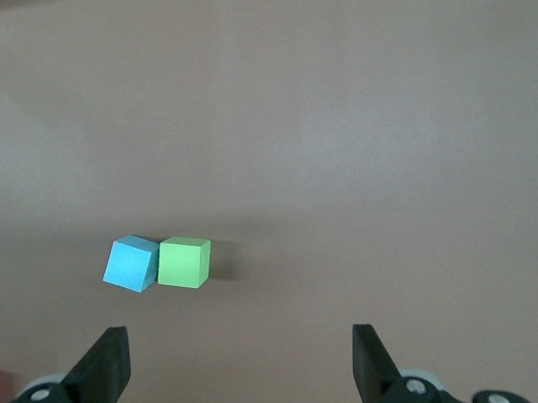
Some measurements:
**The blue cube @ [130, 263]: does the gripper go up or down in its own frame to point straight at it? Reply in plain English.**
Go down.

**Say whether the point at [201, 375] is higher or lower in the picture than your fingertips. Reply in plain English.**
In the picture, the point at [201, 375] appears lower than the fingertips.

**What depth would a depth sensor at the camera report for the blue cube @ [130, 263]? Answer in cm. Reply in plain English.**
Roughly 54.2 centimeters.

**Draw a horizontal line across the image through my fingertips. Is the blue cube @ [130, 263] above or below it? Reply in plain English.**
The blue cube @ [130, 263] appears above the fingertips in the image.

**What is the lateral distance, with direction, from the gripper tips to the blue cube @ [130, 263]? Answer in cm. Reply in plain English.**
18.0 centimeters to the left, more or less.

